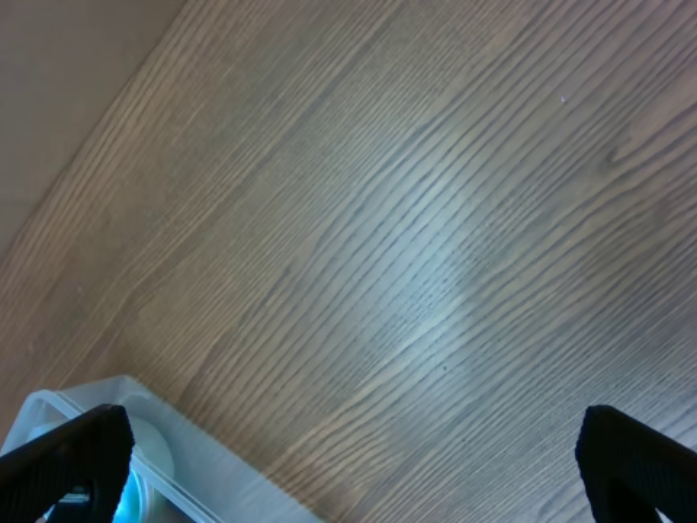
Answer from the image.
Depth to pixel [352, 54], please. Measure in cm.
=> 40.0 centimetres.
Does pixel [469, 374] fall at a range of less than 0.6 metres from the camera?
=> Yes.
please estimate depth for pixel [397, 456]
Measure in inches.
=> 15.9 inches.
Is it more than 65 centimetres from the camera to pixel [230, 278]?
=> No.
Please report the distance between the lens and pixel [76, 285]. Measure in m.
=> 0.501 metres.
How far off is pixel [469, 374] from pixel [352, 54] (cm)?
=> 28.5 centimetres.
